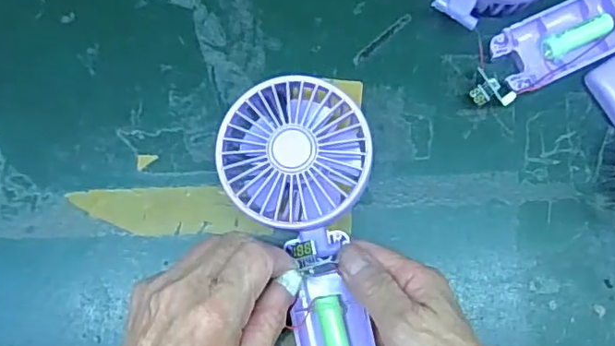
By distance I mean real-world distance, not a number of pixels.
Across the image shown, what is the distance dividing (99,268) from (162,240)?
1.57 inches

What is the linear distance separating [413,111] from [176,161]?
15.5cm

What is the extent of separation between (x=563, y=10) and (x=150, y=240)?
0.309 metres

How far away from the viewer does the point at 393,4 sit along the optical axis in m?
0.388

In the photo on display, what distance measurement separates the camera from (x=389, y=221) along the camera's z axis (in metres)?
0.358

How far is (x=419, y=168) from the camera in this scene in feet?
1.197

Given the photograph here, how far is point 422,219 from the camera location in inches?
14.10

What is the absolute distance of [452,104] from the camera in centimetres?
37.3

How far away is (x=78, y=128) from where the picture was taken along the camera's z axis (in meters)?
0.375

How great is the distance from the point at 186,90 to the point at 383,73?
5.01 inches

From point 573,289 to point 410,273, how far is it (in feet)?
0.414

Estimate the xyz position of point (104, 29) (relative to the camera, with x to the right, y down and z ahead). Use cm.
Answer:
(-12.6, -8.9, 38.7)

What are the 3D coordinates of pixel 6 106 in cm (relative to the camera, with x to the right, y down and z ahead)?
(-18.2, -3.9, 37.8)

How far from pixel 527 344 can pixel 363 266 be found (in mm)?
128

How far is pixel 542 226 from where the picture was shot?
355 mm

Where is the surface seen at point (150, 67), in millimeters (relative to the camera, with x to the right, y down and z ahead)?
(-96, -65, 380)

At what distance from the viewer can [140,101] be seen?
0.376m

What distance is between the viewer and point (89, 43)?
385 mm
